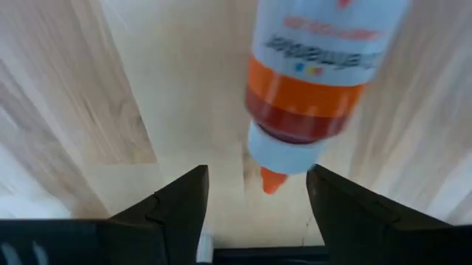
To center the gripper on the orange bottle at (313, 87), go left or right?
right
How much up or down, in gripper terms, separates the jaws' aim from the orange bottle at (313, 87)? Roughly is fine.
up by 5 cm
how far away is the orange bottle at (313, 87) from the camera in this shot
Roughly is fine.
6 cm
